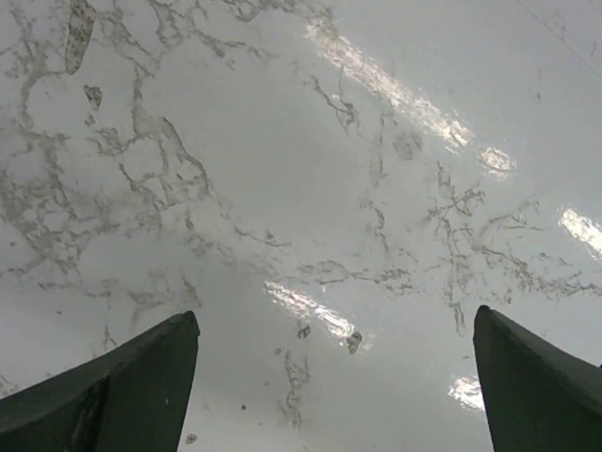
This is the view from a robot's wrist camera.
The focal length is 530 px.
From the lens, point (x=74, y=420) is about 8.1 centimeters away.
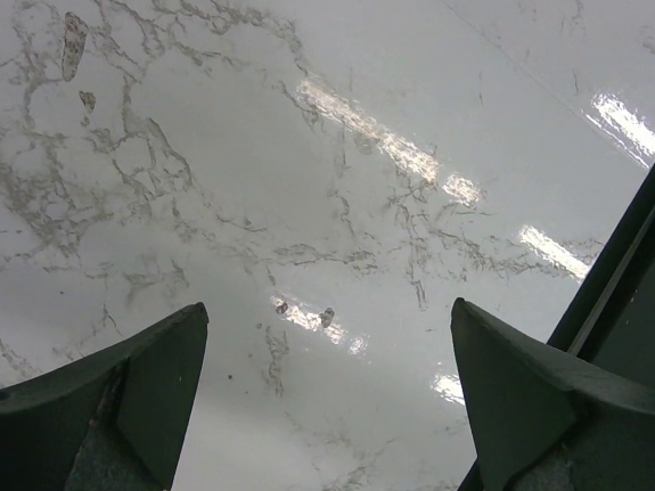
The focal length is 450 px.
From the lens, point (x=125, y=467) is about 9.0 centimeters away.
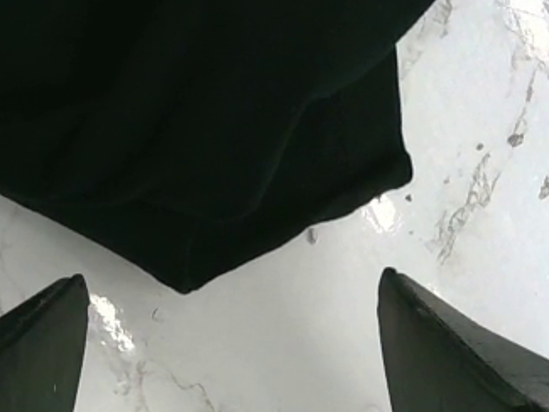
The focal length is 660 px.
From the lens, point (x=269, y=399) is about 22.7 centimeters away.
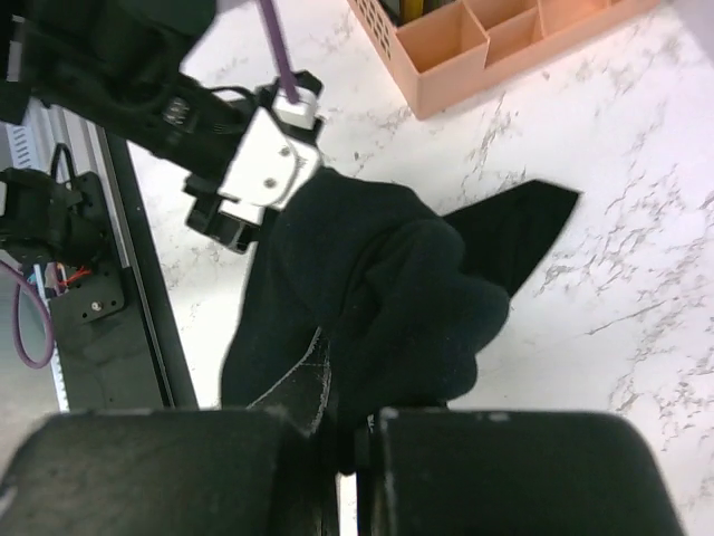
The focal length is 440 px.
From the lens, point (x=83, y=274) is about 54.1 centimeters away.
